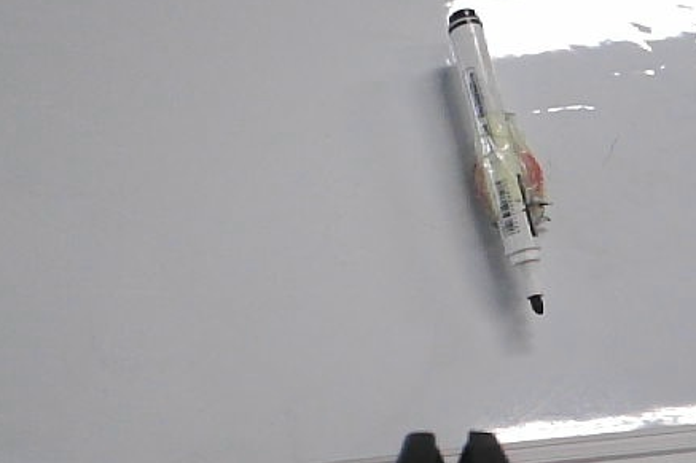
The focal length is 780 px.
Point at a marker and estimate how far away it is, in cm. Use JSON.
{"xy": [510, 178], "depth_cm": 32.1}
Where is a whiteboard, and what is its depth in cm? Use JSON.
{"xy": [220, 261], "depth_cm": 33.1}
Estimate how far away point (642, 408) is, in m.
0.323
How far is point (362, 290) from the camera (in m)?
0.331
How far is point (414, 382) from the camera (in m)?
0.321
